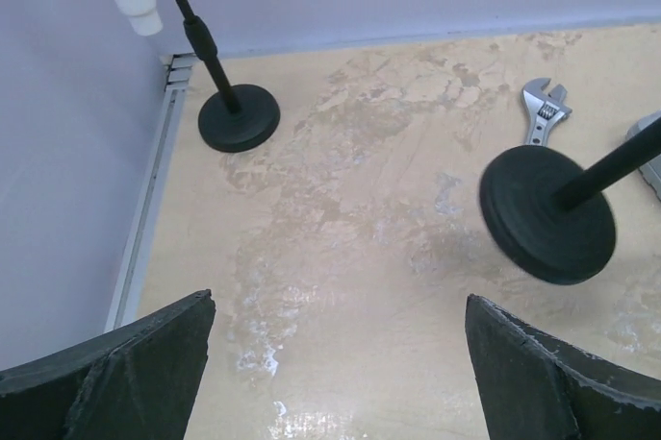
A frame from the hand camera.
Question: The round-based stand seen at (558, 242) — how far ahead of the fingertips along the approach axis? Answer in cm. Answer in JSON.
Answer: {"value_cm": 10}

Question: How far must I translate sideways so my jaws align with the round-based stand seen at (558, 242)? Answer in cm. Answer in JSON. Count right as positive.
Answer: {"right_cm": 14}

